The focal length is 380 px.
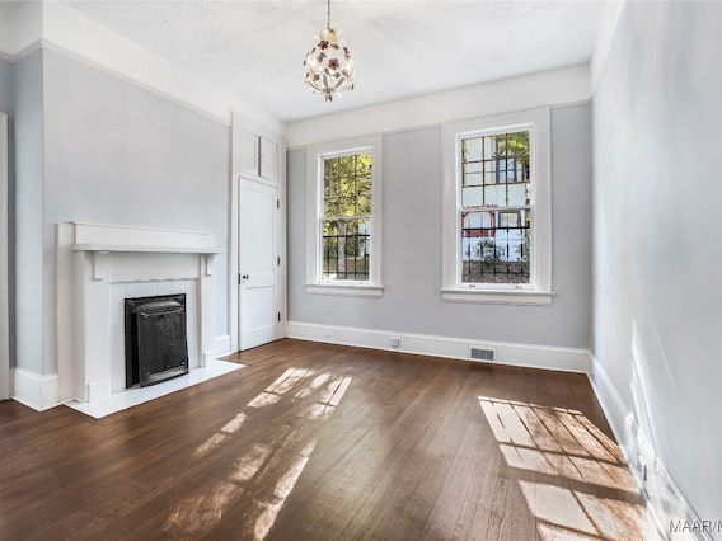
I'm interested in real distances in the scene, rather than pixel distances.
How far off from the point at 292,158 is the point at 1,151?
3240 millimetres

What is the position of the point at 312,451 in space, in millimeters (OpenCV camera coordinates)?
(-302, 1097, 2279)

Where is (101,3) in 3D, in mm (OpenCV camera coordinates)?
(-2056, -2112, 2883)

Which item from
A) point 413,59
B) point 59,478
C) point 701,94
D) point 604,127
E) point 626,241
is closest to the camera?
point 701,94

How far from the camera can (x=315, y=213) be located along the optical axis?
5283 mm

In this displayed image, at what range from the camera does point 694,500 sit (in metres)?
1.43

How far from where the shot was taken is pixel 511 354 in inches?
167

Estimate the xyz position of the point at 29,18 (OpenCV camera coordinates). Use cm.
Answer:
(-263, -200, 287)

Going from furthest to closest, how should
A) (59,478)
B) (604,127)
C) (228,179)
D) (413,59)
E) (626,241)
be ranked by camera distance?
(228,179) → (413,59) → (604,127) → (626,241) → (59,478)

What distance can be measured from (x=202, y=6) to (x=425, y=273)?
3400 mm

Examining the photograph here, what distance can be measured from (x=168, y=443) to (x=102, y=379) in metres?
1.17

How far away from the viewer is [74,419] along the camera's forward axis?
8.59 feet

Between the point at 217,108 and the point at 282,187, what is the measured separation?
54.1 inches

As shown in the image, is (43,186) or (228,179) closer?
(43,186)

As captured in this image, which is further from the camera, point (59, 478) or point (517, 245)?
point (517, 245)

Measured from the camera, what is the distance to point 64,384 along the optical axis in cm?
290

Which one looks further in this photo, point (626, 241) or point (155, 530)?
point (626, 241)

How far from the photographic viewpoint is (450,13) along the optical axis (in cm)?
312

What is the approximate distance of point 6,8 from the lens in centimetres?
293

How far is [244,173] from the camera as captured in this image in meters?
4.71

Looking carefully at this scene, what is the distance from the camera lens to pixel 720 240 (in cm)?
125

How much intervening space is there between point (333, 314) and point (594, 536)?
12.6 ft

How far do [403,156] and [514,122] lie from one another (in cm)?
127
